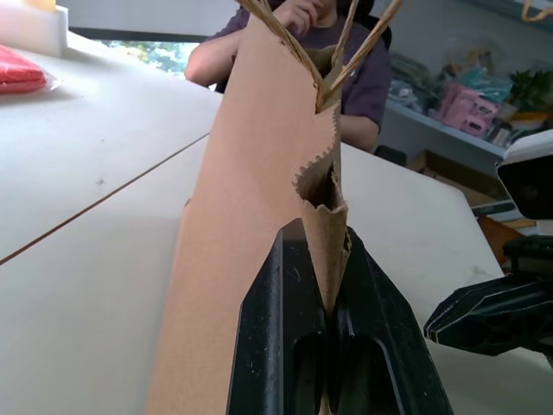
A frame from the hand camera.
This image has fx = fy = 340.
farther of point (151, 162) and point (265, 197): Point (151, 162)
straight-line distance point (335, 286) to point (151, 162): 310 millimeters
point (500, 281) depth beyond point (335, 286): 105 millimeters
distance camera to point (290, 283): 63 millimeters
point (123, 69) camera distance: 542 millimeters
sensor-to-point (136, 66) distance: 583 millimeters
